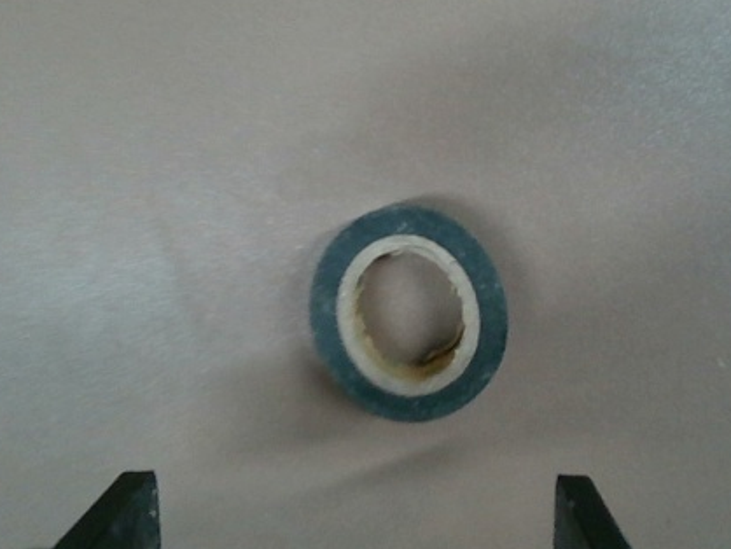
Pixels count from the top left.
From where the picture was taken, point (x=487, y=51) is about 18 cm away.
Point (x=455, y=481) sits 19 cm from the camera.
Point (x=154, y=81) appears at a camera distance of 18 cm.
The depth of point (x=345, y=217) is 18 cm.
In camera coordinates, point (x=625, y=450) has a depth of 19 cm.
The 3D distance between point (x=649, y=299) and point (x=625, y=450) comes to 4 cm.
